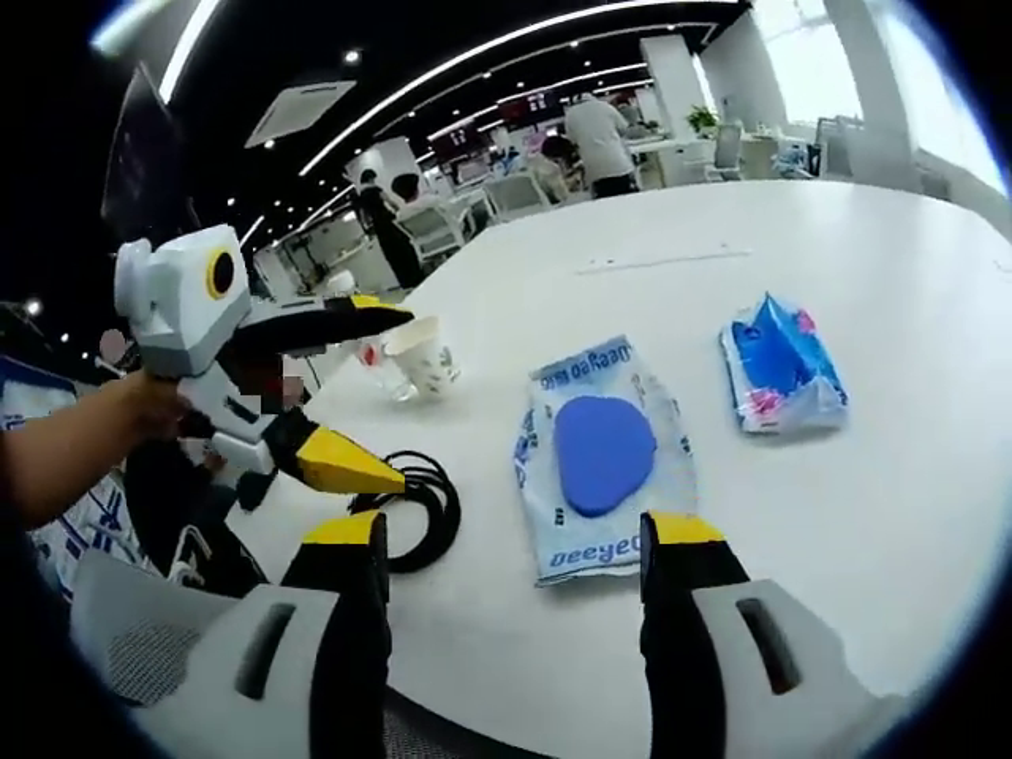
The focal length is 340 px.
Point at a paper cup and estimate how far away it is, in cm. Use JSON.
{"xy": [416, 348], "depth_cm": 33.8}
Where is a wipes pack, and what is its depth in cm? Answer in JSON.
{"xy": [595, 538], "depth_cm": 18.8}
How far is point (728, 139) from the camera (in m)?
1.764
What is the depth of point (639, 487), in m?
0.206
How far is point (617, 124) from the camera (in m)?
1.941
